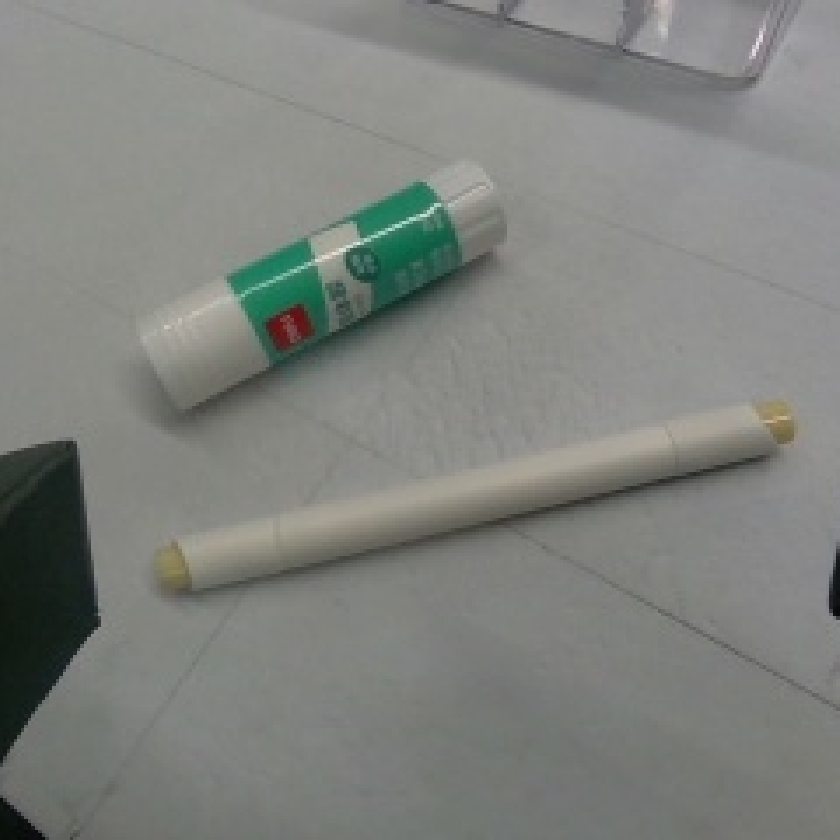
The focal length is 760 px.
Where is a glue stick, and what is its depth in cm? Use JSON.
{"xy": [292, 299], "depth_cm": 18.7}
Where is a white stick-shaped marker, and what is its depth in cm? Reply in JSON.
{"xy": [705, 442], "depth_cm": 17.1}
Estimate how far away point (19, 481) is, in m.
0.079
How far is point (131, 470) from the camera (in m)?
0.197
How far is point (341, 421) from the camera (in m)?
0.196
